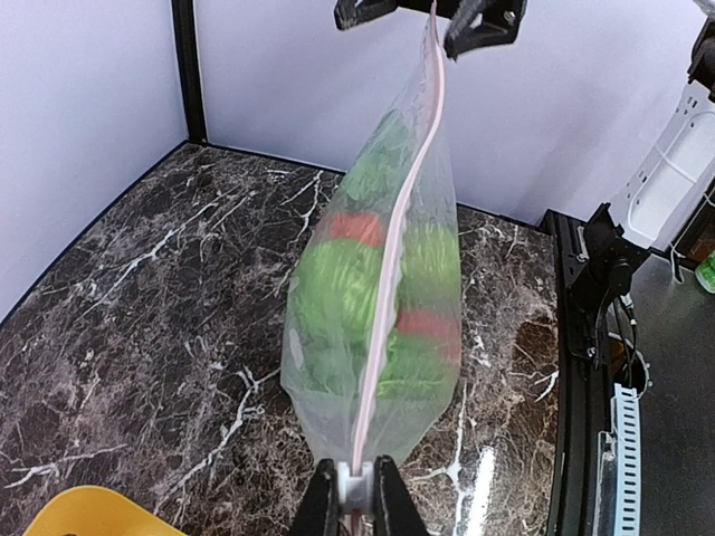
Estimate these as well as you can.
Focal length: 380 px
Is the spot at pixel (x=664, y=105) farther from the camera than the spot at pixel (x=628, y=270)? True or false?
True.
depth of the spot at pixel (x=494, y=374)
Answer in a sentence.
It's 40.4 cm away.
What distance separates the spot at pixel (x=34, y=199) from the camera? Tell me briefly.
About 41.6 cm.
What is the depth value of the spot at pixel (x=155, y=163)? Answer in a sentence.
The depth is 66.5 cm.
